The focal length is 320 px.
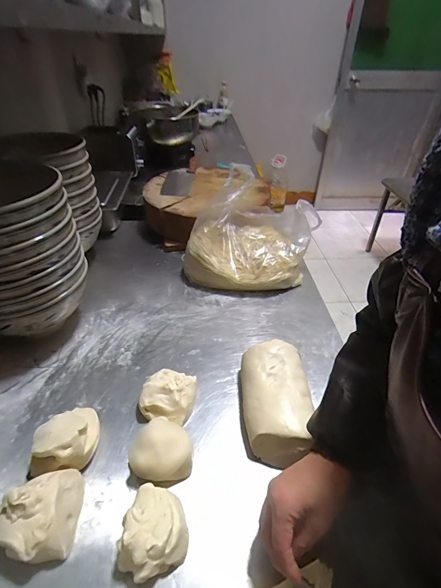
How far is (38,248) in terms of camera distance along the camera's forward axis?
52.2 centimetres

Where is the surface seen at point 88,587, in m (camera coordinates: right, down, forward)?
(-0.154, 0.342, 0.377)

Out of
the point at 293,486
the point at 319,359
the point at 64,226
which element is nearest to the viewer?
the point at 293,486

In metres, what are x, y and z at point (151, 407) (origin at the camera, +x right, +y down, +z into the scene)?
(-0.112, 0.186, 0.530)

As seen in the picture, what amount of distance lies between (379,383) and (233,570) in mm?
292

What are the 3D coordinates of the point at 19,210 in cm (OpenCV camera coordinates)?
(-29.2, -12.2, 47.1)

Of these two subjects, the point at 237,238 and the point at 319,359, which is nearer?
the point at 319,359

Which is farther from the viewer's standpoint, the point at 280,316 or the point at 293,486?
the point at 280,316

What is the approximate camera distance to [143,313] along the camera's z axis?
0.743 metres

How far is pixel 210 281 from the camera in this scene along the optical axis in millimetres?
818

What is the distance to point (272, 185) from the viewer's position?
9.191 ft

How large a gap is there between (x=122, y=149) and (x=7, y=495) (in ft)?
4.395

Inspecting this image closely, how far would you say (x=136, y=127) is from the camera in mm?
1393

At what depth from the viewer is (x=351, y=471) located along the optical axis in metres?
0.356

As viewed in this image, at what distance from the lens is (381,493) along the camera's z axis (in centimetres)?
33.6

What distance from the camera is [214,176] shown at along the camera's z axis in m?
1.149

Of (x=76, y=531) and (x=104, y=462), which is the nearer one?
(x=76, y=531)

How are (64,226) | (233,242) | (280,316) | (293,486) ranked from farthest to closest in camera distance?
1. (233,242)
2. (280,316)
3. (64,226)
4. (293,486)

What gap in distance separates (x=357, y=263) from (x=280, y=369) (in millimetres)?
1967

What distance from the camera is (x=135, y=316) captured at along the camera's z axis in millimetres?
737

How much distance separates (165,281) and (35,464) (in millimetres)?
495

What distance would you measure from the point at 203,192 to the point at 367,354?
791 millimetres

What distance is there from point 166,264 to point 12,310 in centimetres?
43.5
